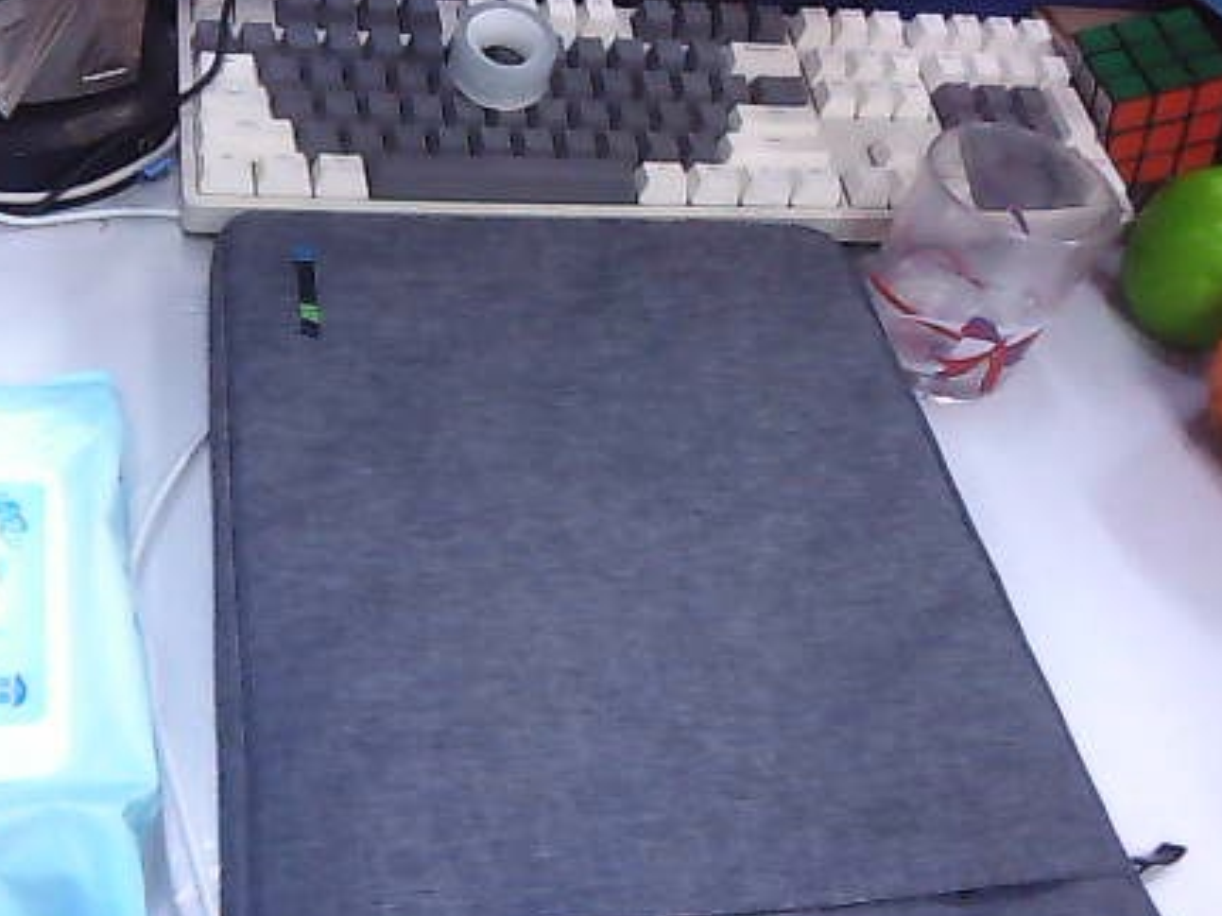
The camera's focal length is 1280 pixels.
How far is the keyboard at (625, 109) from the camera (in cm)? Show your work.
Physical size: about 43.0 cm
Opposite edges: (187, 104), (1088, 116)
Apparent size = sqrt((1088 - 187)^2 + (116 - 104)^2) = 901 px
Distance = focal length * physical size / apparent size = 1280 * 43.0 / 901 = 61.1 cm
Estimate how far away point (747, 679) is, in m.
0.428
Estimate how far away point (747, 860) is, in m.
0.385
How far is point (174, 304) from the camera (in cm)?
52.7
